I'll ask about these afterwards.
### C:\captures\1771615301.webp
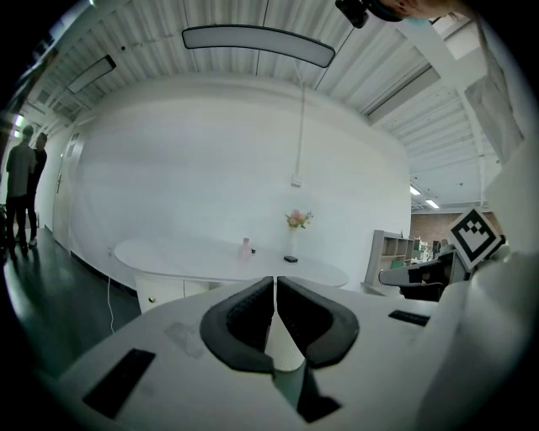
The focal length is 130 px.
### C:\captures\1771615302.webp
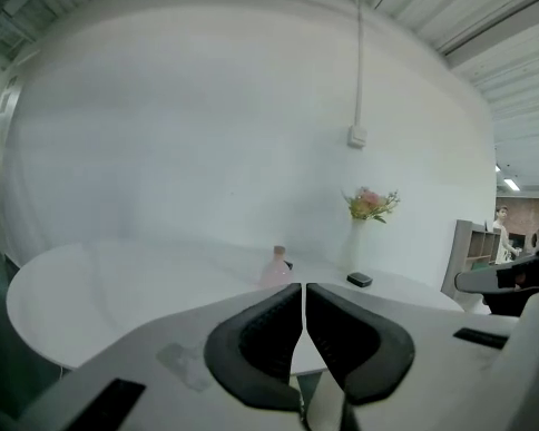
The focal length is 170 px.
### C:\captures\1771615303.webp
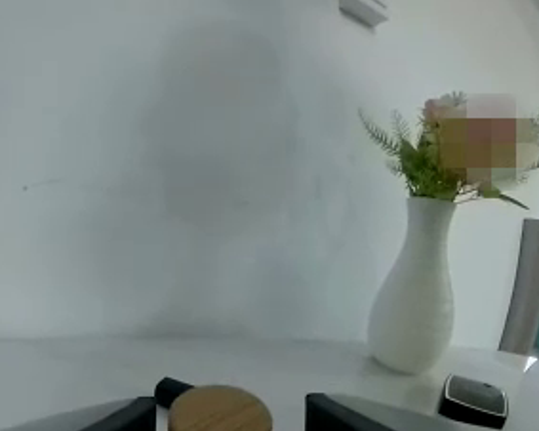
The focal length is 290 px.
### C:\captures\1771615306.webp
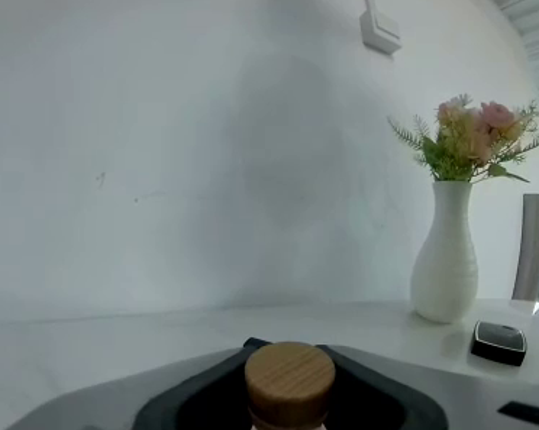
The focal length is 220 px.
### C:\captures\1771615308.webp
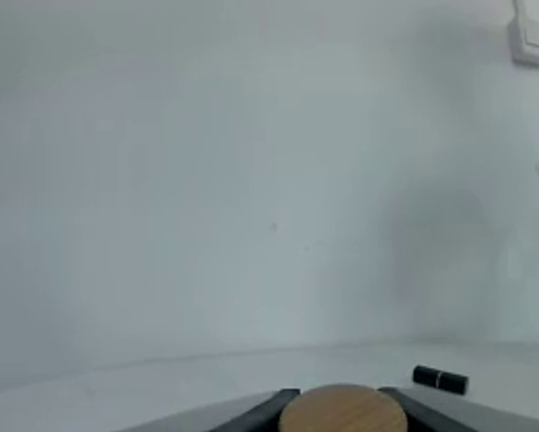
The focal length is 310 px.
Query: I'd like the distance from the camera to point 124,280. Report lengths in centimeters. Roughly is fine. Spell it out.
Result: Fifty-four centimetres.
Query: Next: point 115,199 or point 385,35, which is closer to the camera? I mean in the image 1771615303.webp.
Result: Point 115,199.
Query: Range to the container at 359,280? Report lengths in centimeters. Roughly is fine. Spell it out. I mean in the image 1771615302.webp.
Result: Forty-five centimetres.
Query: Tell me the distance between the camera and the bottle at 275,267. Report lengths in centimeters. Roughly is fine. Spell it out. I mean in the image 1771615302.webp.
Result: Forty-one centimetres.
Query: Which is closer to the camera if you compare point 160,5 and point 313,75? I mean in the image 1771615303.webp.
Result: Point 160,5.
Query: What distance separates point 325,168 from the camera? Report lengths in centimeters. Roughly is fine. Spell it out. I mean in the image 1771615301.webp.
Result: One hundred six centimetres.
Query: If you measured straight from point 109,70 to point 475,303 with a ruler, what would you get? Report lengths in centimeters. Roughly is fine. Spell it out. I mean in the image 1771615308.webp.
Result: Eighty centimetres.
